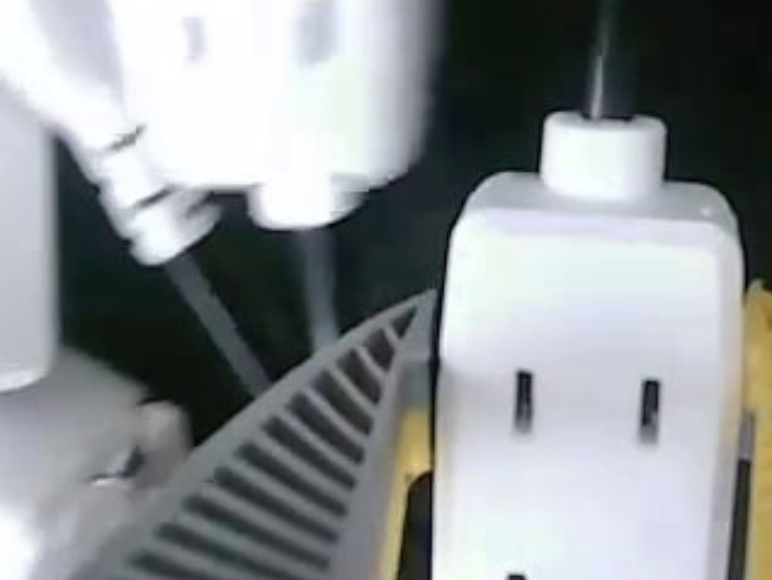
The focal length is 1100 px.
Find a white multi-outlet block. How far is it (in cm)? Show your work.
Position in the image: (588, 404)
Edges: (437, 390), (738, 406)
Size in the image = √((738 − 437)² + (406 − 390)²) = 301 px
Physical size ≈ 2.9 cm
Depth = focal length × physical size / size in the image = 1100 × 2.9 / 301 = 10.6 cm
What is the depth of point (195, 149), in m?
0.122
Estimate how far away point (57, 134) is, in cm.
13.6
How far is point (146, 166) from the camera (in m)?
0.126
